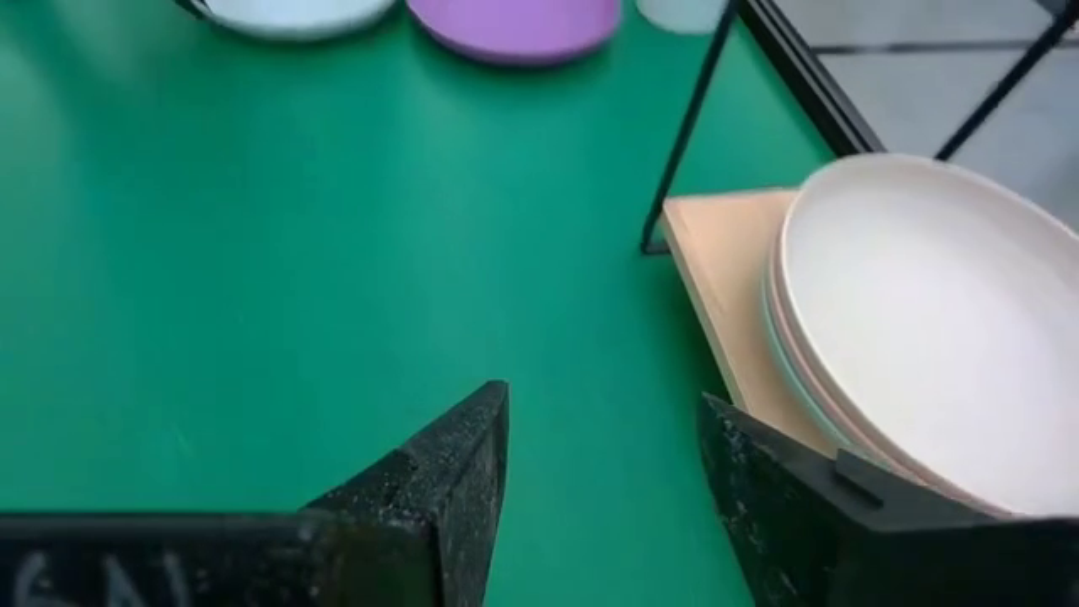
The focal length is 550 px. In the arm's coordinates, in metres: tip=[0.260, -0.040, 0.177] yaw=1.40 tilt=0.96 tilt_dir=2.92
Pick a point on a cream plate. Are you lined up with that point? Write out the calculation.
Cream plate: at (931, 272)
Going straight down, the gripper lands at: (532, 559)
Offset right in the image ≈ 0.211 m
Offset up in the image ≈ 0.136 m
Image right, in the arm's axes = (cos(yaw), sin(yaw)) = (cos(1.40), sin(1.40)) = (0.170, 0.985)
Image up, in the arm's axes = (-sin(yaw), cos(yaw)) = (-0.985, 0.170)
Move = offset right * image right + offset up * image up = 0.211 * (0.170, 0.985) + 0.136 * (-0.985, 0.170) = (-0.098, 0.231) m
Goal = tip + move = (0.260, -0.040) + (-0.098, 0.231) = (0.162, 0.191) m
Distance to move = sqrt((-0.098)^2 + 0.231^2) = 0.251 m
Lined up (within 0.02 m)? 0.251 >= 0.02, so no
